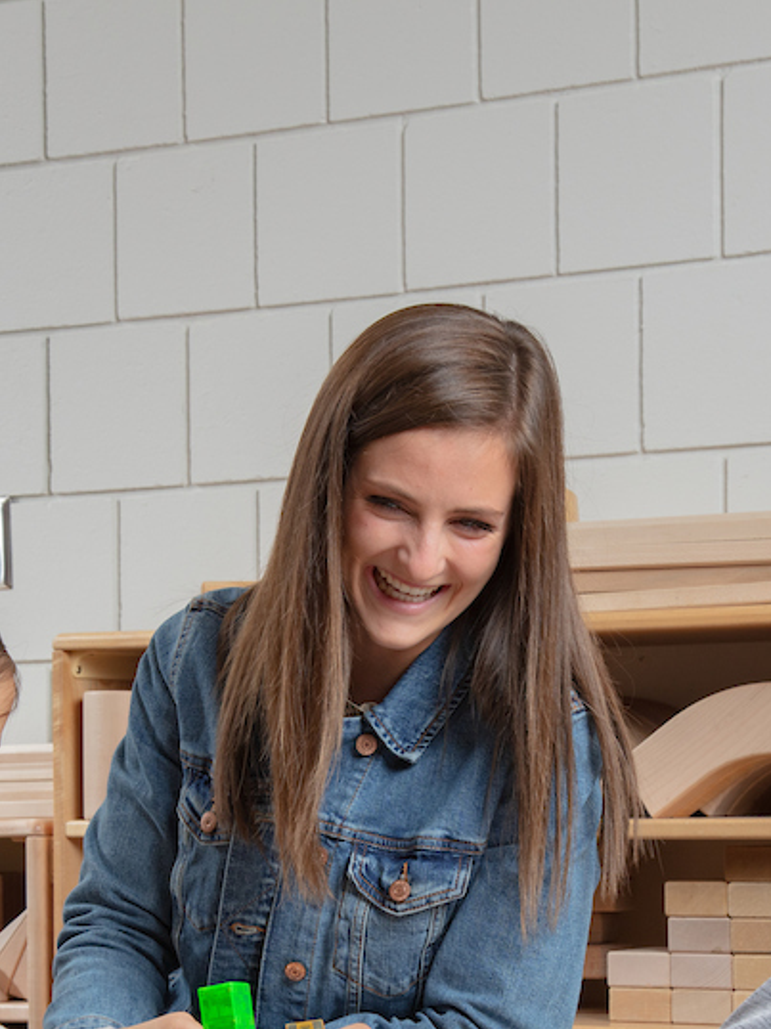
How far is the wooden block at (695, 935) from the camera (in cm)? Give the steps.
Edge pixels: (667, 933), (731, 934)
Real span ≈ 8.5 cm
Span in pixels = √((731 − 667)² + (934 − 933)²) = 64 px
Focal length ≈ 1870 px
Distance = focal length × real span ÷ span in pixels = 1870 × 8.5 ÷ 64 = 248.4 cm
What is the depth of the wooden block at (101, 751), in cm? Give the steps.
Edge pixels: (90, 690), (90, 819)
Real span ≈ 18.7 cm
Span in pixels = 819 − 690 = 129 px
Distance = focal length × real span ÷ span in pixels = 1870 × 18.7 ÷ 129 = 271.1 cm
